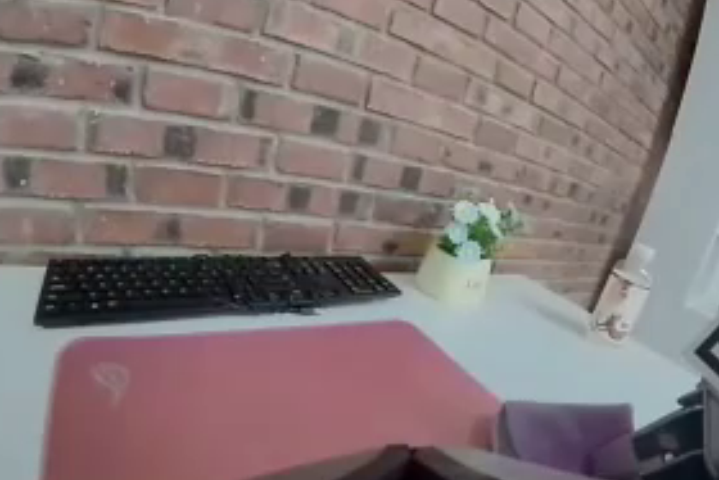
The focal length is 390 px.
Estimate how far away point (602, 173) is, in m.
1.067
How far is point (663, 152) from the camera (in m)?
1.298
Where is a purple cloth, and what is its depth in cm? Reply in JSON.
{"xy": [586, 440], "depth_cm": 30.7}
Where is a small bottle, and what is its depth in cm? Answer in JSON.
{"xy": [627, 291], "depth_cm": 59.6}
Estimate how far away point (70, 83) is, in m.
0.330
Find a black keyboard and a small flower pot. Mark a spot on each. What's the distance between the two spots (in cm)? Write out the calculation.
Black keyboard: pixel (86, 291), depth ~ 33.4 cm
Small flower pot: pixel (450, 281), depth ~ 62.5 cm
Difference in the image plane ~ 40.3 cm
Depth difference = 62.5 - 33.4 = 29.1 cm
Distance = sqrt(difference in the image plane**2 + depth difference**2) = sqrt(40.3**2 + 29.1**2) = 49.7 cm
